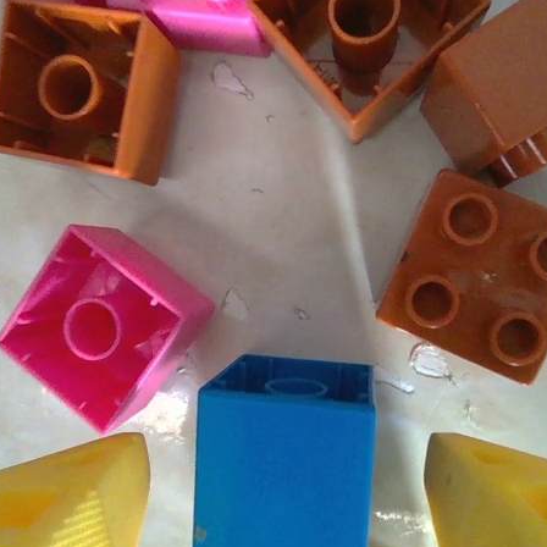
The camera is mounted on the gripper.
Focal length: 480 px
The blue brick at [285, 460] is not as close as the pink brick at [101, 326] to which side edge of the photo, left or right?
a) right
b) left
b) left

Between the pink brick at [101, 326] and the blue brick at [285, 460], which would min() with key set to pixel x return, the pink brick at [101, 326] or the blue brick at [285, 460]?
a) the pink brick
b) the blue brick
a) the pink brick

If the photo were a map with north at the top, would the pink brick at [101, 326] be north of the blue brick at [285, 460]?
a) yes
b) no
a) yes

